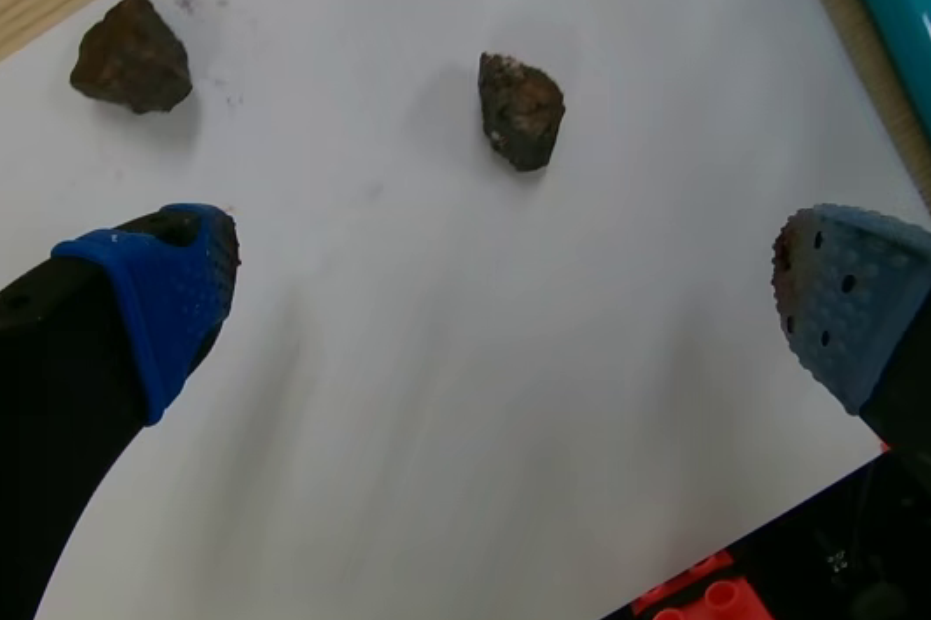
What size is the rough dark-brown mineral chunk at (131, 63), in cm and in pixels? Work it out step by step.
Actual size: about 2.5 cm
Edge pixels: (94, 26), (173, 105)
Apparent size = sqrt((173 - 94)^2 + (105 - 26)^2) = 112 px
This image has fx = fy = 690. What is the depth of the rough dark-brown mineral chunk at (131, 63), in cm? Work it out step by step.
Depth = focal length * actual size / apparent size = 690 * 2.5 / 112 = 15.4 cm
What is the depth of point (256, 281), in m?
0.175
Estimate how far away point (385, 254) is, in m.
0.176
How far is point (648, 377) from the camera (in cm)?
18.4
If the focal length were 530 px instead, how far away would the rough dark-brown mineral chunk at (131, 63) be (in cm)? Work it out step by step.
Depth = focal length * actual size / apparent size = 530 * 2.5 / 112 = 11.8 cm
